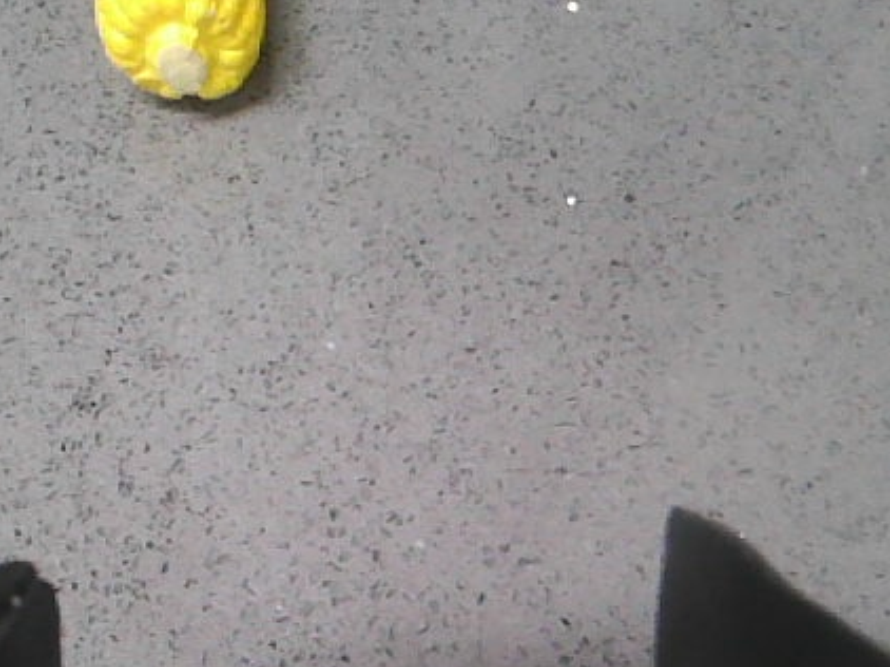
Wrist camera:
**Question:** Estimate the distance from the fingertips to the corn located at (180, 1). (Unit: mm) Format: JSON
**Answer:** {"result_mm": 221}

